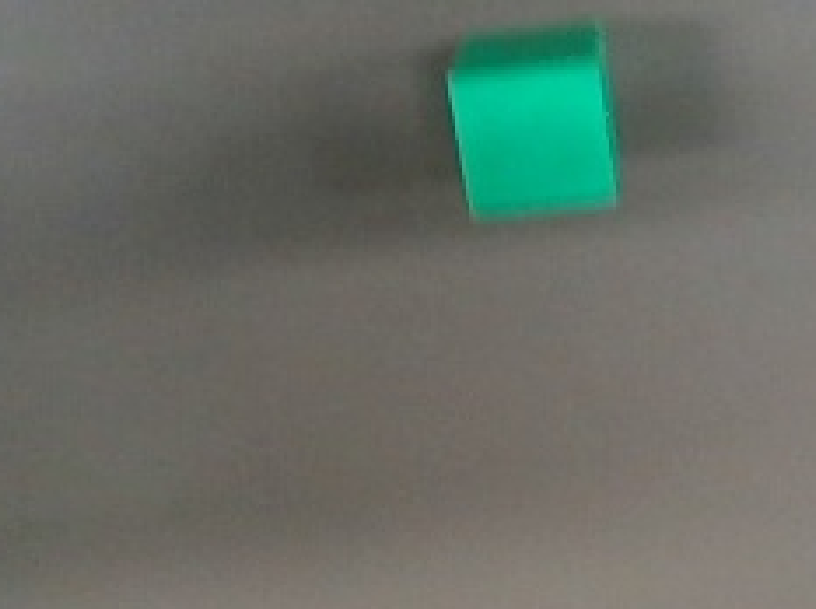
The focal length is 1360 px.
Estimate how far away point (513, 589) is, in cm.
41.7
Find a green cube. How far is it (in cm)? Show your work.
Location: (534, 99)
Edge pixels: (457, 131), (610, 114)
Span in the image = √((610 − 457)² + (131 − 114)²) = 154 px
Actual span ≈ 3.7 cm
Distance = focal length × actual span ÷ span in the image = 1360 × 3.7 ÷ 154 = 32.7 cm
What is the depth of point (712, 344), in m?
0.380
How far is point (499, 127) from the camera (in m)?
0.324
